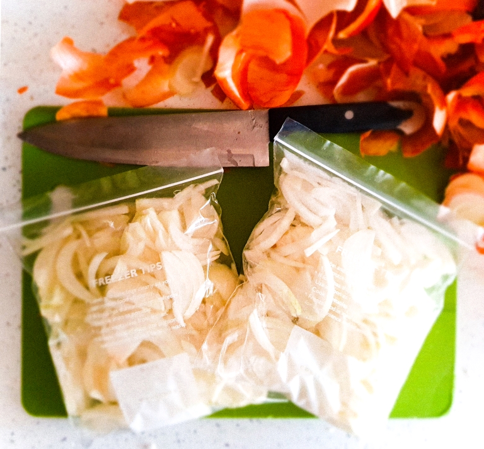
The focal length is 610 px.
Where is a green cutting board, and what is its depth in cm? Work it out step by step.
Position in the image: (239, 226)
Opposite edges: (24, 274), (453, 302)
Size in pixels = sqrt((453 - 24)^2 + (302 - 274)^2) = 430 px
Actual size ≈ 36.1 cm
Distance from the camera = focal length * actual size / size in pixels = 610 * 36.1 / 430 = 51.2 cm
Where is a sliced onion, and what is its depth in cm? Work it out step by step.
Position in the image: (69, 273)
Opposite edges: (63, 246), (79, 298)
Size in pixels = sqrt((79 - 63)^2 + (298 - 246)^2) = 54 px
Actual size ≈ 4.1 cm
Distance from the camera = focal length * actual size / size in pixels = 610 * 4.1 / 54 = 46.3 cm
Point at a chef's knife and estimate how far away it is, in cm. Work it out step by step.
Position in the image: (207, 134)
Opposite edges: (24, 140), (415, 115)
Size in pixels = sqrt((415 - 24)^2 + (140 - 115)^2) = 392 px
Actual size ≈ 31.6 cm
Distance from the camera = focal length * actual size / size in pixels = 610 * 31.6 / 392 = 49.2 cm
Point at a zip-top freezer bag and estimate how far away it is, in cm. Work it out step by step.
Position in the image: (333, 288)
Opposite edges: (293, 402), (376, 169)
Size in pixels = sqrt((376 - 293)^2 + (402 - 169)^2) = 247 px
Actual size ≈ 19.0 cm
Distance from the camera = focal length * actual size / size in pixels = 610 * 19.0 / 247 = 46.9 cm
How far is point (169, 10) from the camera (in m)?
0.485
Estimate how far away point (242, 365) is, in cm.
46.5
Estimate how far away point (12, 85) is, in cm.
50.9
